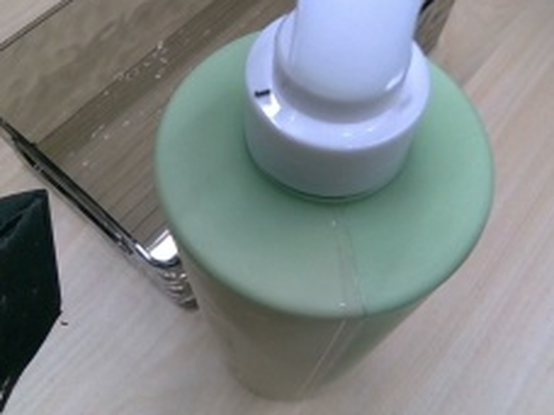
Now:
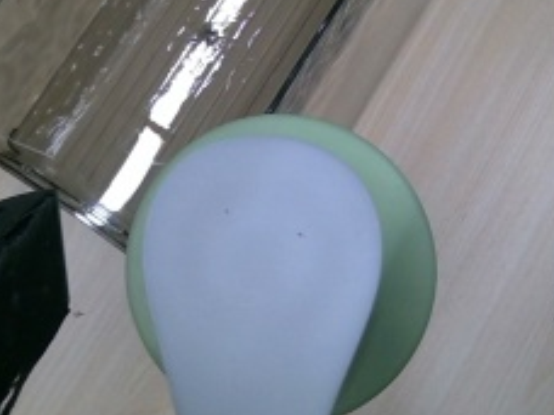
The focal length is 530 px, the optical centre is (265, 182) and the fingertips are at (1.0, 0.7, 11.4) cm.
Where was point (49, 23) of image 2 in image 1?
[98, 50]
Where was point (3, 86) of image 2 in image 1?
[39, 94]
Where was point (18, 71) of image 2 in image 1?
[57, 85]
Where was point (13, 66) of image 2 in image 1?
[53, 79]
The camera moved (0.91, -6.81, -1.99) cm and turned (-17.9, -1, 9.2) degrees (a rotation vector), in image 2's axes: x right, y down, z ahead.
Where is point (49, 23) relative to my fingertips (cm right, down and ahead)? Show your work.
In image 1: (98, 50)
Lens distortion: small
Corrected for the turn = (98, 50) rotated by (17.9, 1, -9.2) degrees = (51, -112)
Shift in y = -112 - 23 = -135 px
Pixels from centre = -112 - 182 = -294 px
Depth = (focal length · move down - pixels from centre · move ahead) / shift = (530 · (-6.81) - (-294) · (-1.99)) / (-135) = (-3609.3 - 585.06) / (-135) = -4194.36 / (-135) = 31.1 cm
Right of the camera ≈ -12.7 cm
Down from the camera ≈ -9.5 cm
From the fingertips = (right, down, depth) - fingertips = (-12.7, -9.5, 31.1) - (1.0, 0.7, 11.4) = (-13.7, -10.2, 19.7) cm
Is that point where the fingertips would close? no
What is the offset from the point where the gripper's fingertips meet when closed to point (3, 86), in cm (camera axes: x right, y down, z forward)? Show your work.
In image 1: (39, 94)
Lens distortion: small
Corrected for the turn = (39, 94) rotated by (17.9, 1, -9.2) degrees = (2, -47)
Shift in y = -47 - 86 = -133 px
Pixels from centre = -47 - 182 = -229 px
Depth = (focal length · move down - pixels from centre · move ahead) / shift = (530 · (-6.81) - (-229) · (-1.99)) / (-133) = (-3609.3 - 455.71) / (-133) = -4065.01 / (-133) = 30.6 cm
Right of the camera = (x - centre x) · depth / focal length = (3 - 265) · 30.6 / 530 = -15.1 cm
Down from the camera = (y - centre y) · depth / focal length = (86 - 182) · 30.6 / 530 = -5.5 cm
From the fingertips = (right, down, depth) - fingertips = (-15.1, -5.5, 30.6) - (1.0, 0.7, 11.4) = (-16.1, -6.2, 19.2) cm
Is that point where the fingertips would close? no
